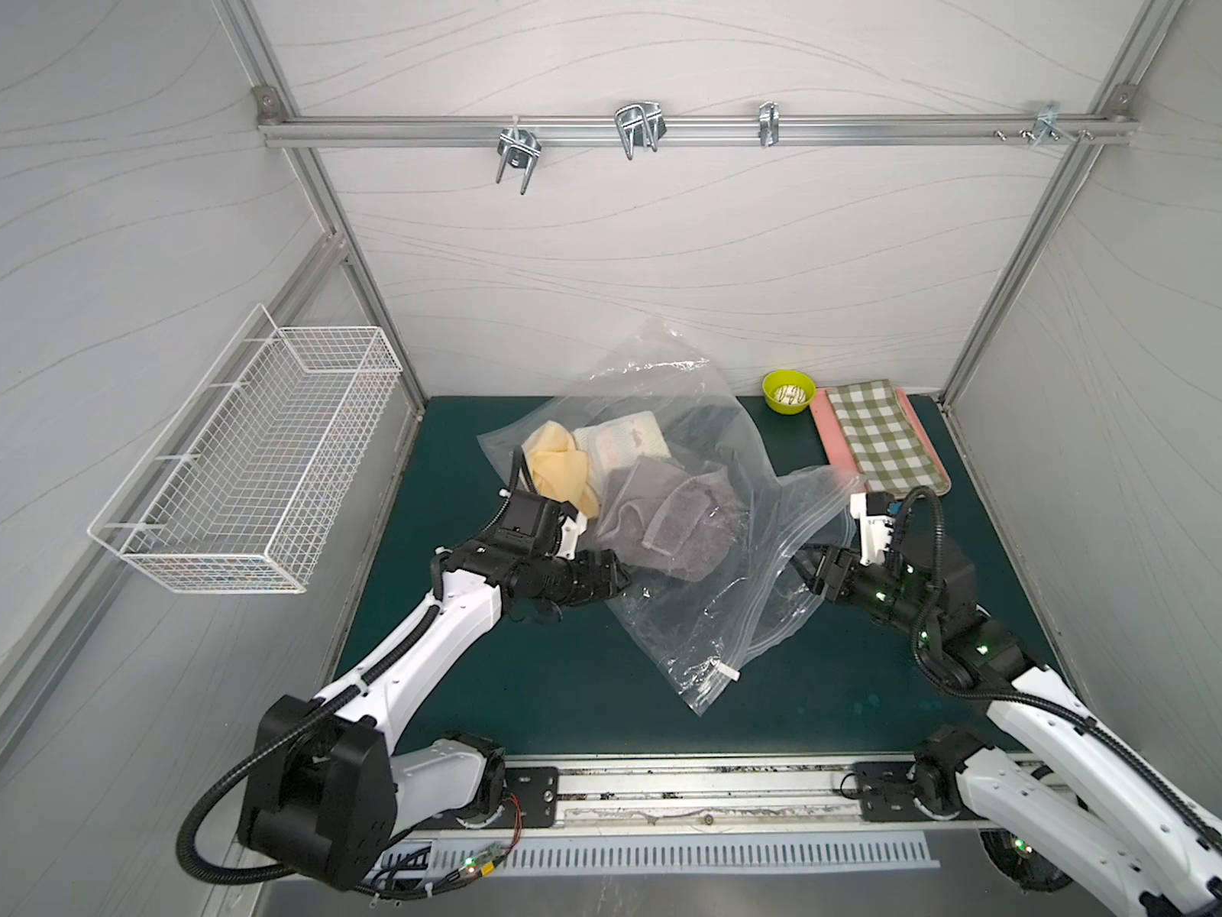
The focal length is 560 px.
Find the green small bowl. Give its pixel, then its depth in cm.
(787, 391), 121.4 cm
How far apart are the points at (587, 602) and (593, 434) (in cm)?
44.7
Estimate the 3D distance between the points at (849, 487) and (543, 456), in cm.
58.0
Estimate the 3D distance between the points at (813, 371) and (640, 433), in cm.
41.6
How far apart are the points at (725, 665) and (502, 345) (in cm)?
75.5
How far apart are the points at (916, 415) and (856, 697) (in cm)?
62.4
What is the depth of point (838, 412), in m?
1.214
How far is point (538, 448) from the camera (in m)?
1.114
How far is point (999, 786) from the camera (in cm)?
60.7
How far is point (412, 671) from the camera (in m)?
0.468
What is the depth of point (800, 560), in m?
0.729
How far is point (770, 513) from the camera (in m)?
0.762
